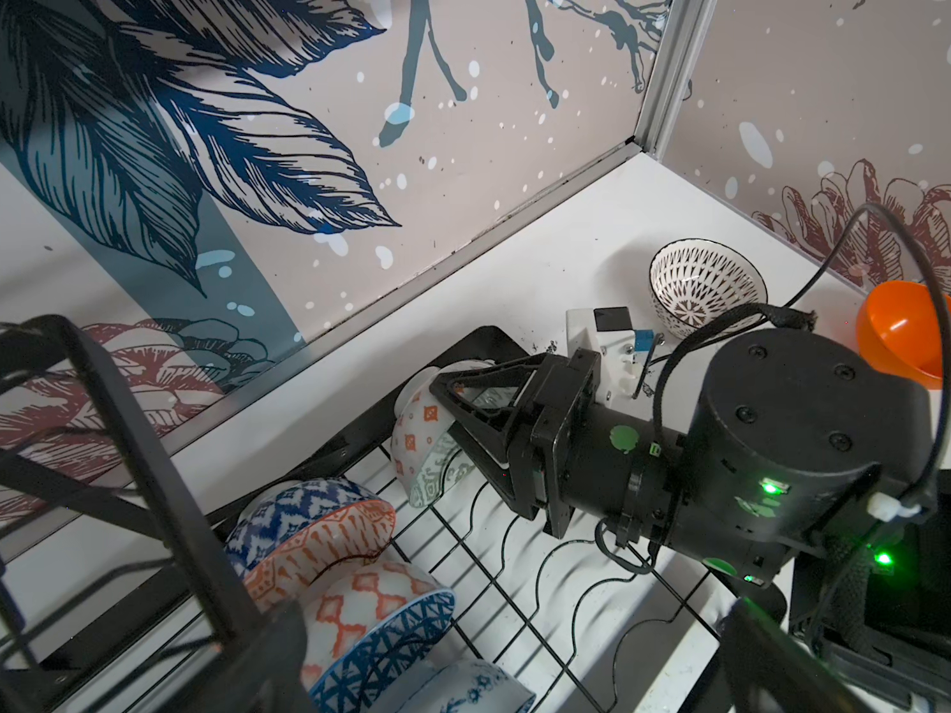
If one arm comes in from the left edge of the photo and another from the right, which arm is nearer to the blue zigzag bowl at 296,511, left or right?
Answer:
left
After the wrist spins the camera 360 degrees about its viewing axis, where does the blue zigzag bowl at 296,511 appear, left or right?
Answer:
left
